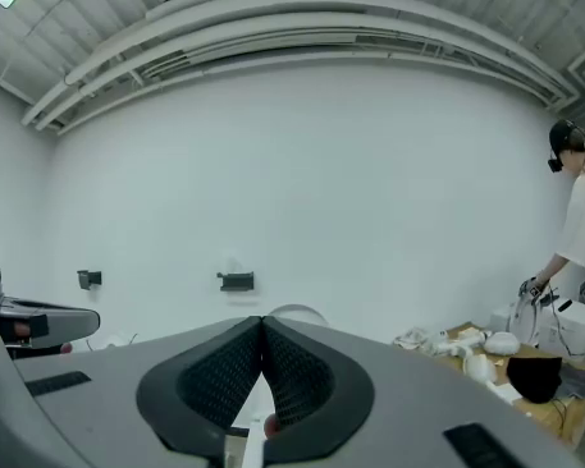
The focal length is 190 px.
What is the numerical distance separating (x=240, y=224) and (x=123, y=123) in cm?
130.2

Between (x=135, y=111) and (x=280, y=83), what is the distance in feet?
3.73

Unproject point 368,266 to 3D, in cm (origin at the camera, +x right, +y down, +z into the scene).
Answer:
(37.9, 16.4, 95.0)

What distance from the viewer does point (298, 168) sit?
0.99m

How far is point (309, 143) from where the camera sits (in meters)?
1.00

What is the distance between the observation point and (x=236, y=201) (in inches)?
38.49

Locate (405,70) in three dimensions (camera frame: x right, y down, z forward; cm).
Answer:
(85.3, -115.0, 105.1)

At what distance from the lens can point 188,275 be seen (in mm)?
949

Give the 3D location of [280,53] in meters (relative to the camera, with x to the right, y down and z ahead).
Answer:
(-0.043, -1.220, 1.004)

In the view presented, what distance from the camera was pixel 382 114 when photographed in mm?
1016

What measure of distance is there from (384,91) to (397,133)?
1.084 feet

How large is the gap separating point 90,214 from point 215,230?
1.08 metres

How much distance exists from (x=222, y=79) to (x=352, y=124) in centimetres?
92.7

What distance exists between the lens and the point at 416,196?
0.97 meters

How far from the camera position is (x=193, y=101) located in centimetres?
102.9

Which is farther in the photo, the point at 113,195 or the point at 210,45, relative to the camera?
the point at 113,195

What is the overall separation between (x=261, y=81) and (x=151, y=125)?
2.707ft

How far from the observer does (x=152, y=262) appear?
0.95 metres

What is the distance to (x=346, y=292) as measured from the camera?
0.94 meters
